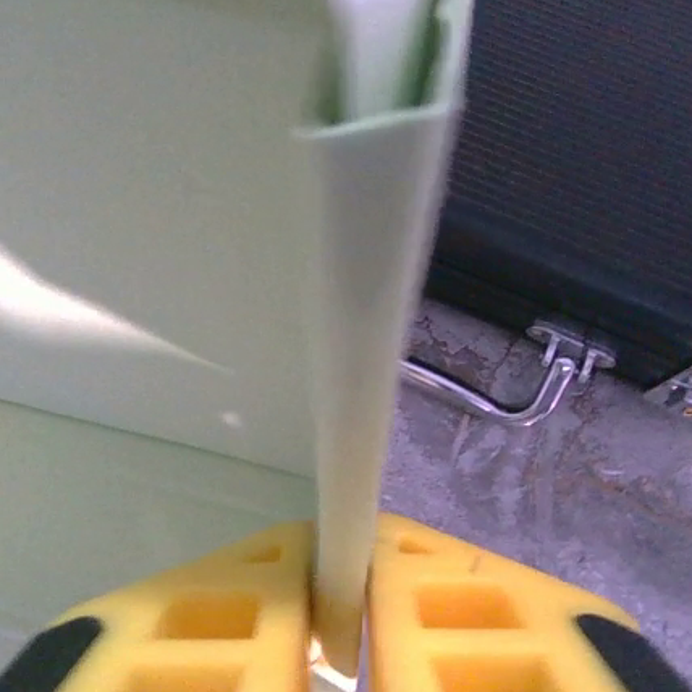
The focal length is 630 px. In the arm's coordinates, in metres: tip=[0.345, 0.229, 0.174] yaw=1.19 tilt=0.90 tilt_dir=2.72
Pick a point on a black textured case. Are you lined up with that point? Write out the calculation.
Black textured case: at (647, 193)
Going straight down, the gripper lands at: (339, 550)
Offset right in the image ≈ 0.122 m
Offset up in the image ≈ 0.133 m
Image right, in the arm's axes = (cos(yaw), sin(yaw)) = (cos(1.19), sin(1.19)) = (0.372, 0.928)
Image up, in the arm's axes = (-sin(yaw), cos(yaw)) = (-0.928, 0.372)
Move = offset right × image right + offset up × image up = 0.122 × (0.372, 0.928) + 0.133 × (-0.928, 0.372) = (-0.078, 0.163) m
Goal = tip + move = (0.345, 0.229) + (-0.078, 0.163) = (0.267, 0.392) m
Length of the move = √((-0.078)² + 0.163²) = 0.181 m
Lined up (within 0.02 m)? 0.181 ≥ 0.02, so no
